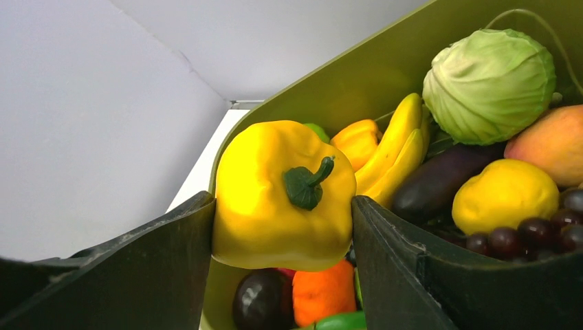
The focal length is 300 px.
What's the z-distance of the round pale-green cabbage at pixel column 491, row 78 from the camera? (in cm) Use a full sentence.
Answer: The range from the camera to the round pale-green cabbage at pixel column 491, row 78 is 23.3cm.
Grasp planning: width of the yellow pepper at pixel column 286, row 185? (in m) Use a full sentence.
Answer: The width of the yellow pepper at pixel column 286, row 185 is 0.061m.
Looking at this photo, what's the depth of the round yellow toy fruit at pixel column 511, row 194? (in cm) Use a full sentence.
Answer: The round yellow toy fruit at pixel column 511, row 194 has a depth from the camera of 21.8cm.
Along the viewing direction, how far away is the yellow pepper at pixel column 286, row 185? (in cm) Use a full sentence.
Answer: In this image, the depth of the yellow pepper at pixel column 286, row 185 is roughly 12.0cm.
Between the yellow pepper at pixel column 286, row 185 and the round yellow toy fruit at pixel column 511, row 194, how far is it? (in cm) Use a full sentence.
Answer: The distance from the round yellow toy fruit at pixel column 511, row 194 to the yellow pepper at pixel column 286, row 185 is 19.3cm.
